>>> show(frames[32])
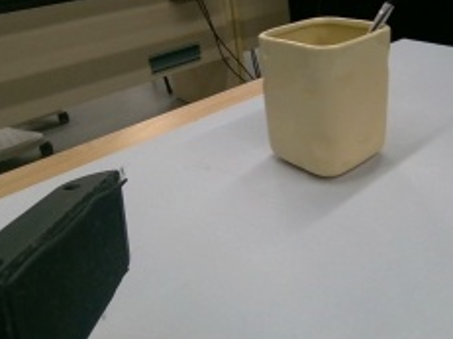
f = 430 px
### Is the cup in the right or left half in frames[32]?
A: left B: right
B

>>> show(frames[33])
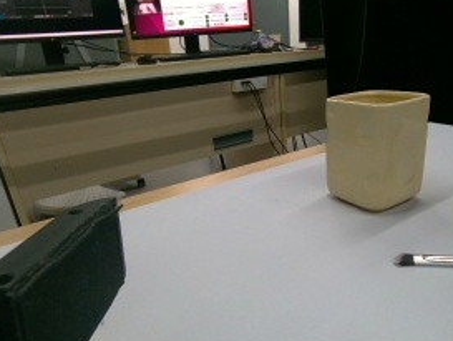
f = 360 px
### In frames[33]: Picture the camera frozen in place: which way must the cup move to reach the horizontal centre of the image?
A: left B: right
A

